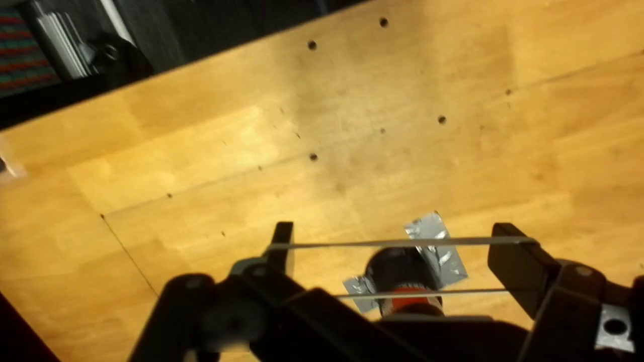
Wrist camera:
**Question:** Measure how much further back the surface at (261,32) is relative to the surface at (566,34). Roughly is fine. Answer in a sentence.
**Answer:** From the camera, the surface at (261,32) is more distant than the surface at (566,34) by 892 millimeters.

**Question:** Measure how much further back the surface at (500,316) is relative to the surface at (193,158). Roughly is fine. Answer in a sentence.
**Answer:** From the camera, the surface at (500,316) is more distant than the surface at (193,158) by 107 millimeters.

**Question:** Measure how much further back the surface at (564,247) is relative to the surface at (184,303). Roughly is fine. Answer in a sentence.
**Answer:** From the camera, the surface at (564,247) is more distant than the surface at (184,303) by 422 millimeters.

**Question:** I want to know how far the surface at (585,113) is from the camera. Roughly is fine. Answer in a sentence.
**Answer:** The estimated depth of the surface at (585,113) from the camera is 439 millimeters.

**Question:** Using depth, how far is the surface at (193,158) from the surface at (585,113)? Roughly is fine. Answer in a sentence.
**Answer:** The distance separating the surface at (193,158) and the surface at (585,113) is roughly 482 millimeters.

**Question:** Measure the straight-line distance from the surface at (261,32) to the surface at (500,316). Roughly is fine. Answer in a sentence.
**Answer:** Going straight from the surface at (261,32) to the surface at (500,316) covers 1139 millimeters.

